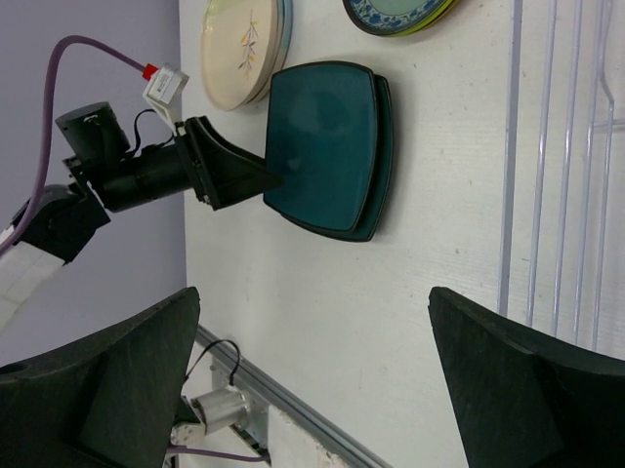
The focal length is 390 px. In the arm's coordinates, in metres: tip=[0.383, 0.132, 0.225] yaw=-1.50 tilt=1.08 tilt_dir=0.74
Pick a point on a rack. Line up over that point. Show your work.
Rack: at (571, 253)
Going straight down, the gripper lands at: (540, 249)
Offset right in the picture ≈ 0.022 m
Offset up in the picture ≈ -0.002 m
Picture right, in the arm's axes = (cos(yaw), sin(yaw)) = (cos(-1.50), sin(-1.50)) = (0.071, -0.997)
Picture up, in the arm's axes = (-sin(yaw), cos(yaw)) = (0.997, 0.071)
Move = offset right · picture right + offset up · picture up = 0.022 · (0.071, -0.997) + (-0.002) · (0.997, 0.071) = (0.000, -0.022) m
Target = tip + move = (0.383, 0.132) + (0.000, -0.022) = (0.383, 0.110) m
Length of the move = √(0.000² + (-0.022)²) = 0.022 m
Lined up before the move (within 0.02 m)? 0.022 ≥ 0.02, so no
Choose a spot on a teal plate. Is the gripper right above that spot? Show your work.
Teal plate: at (363, 233)
Going straight down, the gripper lands at: (540, 249)
Offset right in the picture ≈ -0.169 m
Offset up in the picture ≈ 0.007 m
Picture right, in the arm's axes = (cos(yaw), sin(yaw)) = (cos(-1.50), sin(-1.50)) = (0.071, -0.997)
Picture up, in the arm's axes = (-sin(yaw), cos(yaw)) = (0.997, 0.071)
Move = offset right · picture right + offset up · picture up = -0.169 · (0.071, -0.997) + 0.007 · (0.997, 0.071) = (-0.005, 0.169) m
Target = tip + move = (0.383, 0.132) + (-0.005, 0.169) = (0.378, 0.301) m
Length of the move = √((-0.005)² + 0.169²) = 0.169 m
Lined up (within 0.02 m)? 0.169 ≥ 0.02, so no
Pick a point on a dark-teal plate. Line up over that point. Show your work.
Dark-teal plate: at (322, 126)
Going straight down, the gripper lands at: (540, 249)
Offset right in the picture ≈ -0.220 m
Offset up in the picture ≈ 0.127 m
Picture right, in the arm's axes = (cos(yaw), sin(yaw)) = (cos(-1.50), sin(-1.50)) = (0.071, -0.997)
Picture up, in the arm's axes = (-sin(yaw), cos(yaw)) = (0.997, 0.071)
Move = offset right · picture right + offset up · picture up = -0.220 · (0.071, -0.997) + 0.127 · (0.997, 0.071) = (0.111, 0.228) m
Target = tip + move = (0.383, 0.132) + (0.111, 0.228) = (0.494, 0.360) m
Length of the move = √(0.111² + 0.228²) = 0.254 m
Lined up before the move (within 0.02 m)? 0.254 ≥ 0.02, so no
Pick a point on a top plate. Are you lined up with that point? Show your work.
Top plate: at (376, 17)
Going straight down, the gripper lands at: (540, 249)
Offset right in the picture ≈ -0.142 m
Offset up in the picture ≈ 0.221 m
Picture right, in the arm's axes = (cos(yaw), sin(yaw)) = (cos(-1.50), sin(-1.50)) = (0.071, -0.997)
Picture up, in the arm's axes = (-sin(yaw), cos(yaw)) = (0.997, 0.071)
Move = offset right · picture right + offset up · picture up = -0.142 · (0.071, -0.997) + 0.221 · (0.997, 0.071) = (0.210, 0.157) m
Target = tip + move = (0.383, 0.132) + (0.210, 0.157) = (0.593, 0.289) m
Length of the move = √(0.210² + 0.157²) = 0.262 m
Lined up (within 0.02 m)? 0.262 ≥ 0.02, so no
